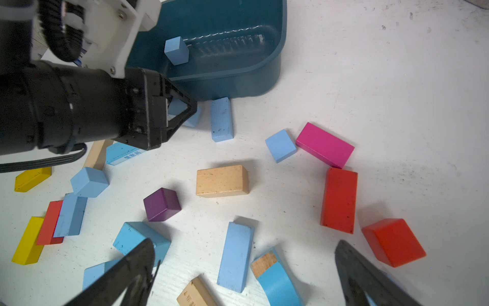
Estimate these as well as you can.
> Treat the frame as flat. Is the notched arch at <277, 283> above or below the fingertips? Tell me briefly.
The notched arch at <277, 283> appears below the fingertips in the frame.
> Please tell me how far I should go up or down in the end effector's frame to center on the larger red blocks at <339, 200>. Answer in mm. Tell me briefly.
Move the gripper 37 mm down.
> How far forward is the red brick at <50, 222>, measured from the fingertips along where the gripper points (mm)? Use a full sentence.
Depth-wise, along the approach, the red brick at <50, 222> lies in front of the fingers by 126 mm.
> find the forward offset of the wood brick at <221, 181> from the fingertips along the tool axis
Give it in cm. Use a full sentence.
Counting only the direction the gripper points, the wood brick at <221, 181> is ahead of the jaw tips by 10.7 cm.
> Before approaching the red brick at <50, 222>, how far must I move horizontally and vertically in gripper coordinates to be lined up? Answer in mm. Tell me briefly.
Shift 302 mm to the left and 120 mm down.
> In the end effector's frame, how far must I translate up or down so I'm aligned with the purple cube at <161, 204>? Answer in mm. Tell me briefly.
You'd move 62 mm down.
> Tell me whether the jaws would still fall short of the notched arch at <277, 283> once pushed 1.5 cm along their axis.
Yes.
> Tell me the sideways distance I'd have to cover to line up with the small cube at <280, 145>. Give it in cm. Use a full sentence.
The side-to-side move that centers the gripper on the small cube at <280, 145> is 4.4 cm to the right.
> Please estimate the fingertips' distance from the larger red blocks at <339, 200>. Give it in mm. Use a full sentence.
The separation between the fingertips and the larger red blocks at <339, 200> measures 134 mm.
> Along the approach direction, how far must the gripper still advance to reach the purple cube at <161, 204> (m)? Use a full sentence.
For the fingertips to be even with the purple cube at <161, 204>, the arm must advance 0.101 m.
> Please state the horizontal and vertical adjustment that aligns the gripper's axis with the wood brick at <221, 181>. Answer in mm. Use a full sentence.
Move the gripper 30 mm to the left and 34 mm down.
